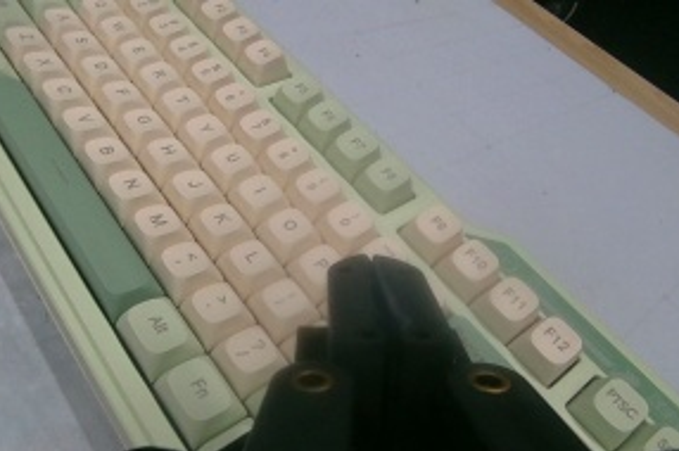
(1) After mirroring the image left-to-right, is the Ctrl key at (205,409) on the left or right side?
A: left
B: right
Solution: B: right
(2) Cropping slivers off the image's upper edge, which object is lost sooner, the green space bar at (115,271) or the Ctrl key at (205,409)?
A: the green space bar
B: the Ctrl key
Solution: A: the green space bar
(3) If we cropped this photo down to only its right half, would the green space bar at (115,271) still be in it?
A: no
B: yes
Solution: A: no
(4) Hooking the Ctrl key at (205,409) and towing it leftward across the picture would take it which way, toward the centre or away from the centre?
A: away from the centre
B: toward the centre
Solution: A: away from the centre
